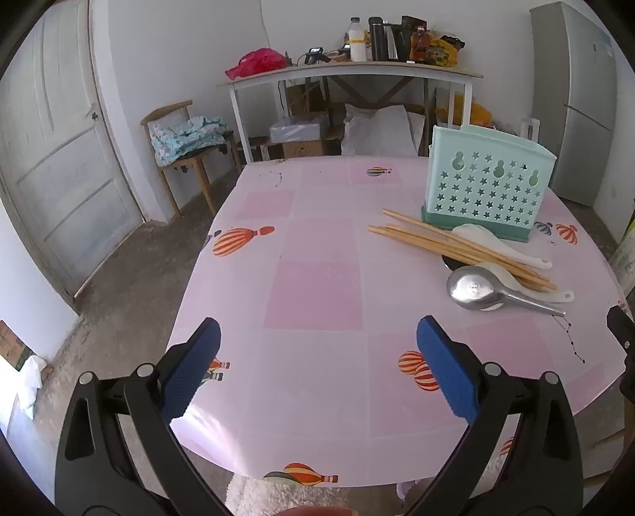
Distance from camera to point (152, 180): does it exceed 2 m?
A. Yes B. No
B
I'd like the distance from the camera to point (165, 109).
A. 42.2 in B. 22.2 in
A
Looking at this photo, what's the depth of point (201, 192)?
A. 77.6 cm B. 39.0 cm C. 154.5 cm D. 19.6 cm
C
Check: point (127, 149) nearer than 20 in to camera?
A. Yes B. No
B
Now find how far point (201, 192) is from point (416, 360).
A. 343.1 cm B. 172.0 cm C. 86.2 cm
B
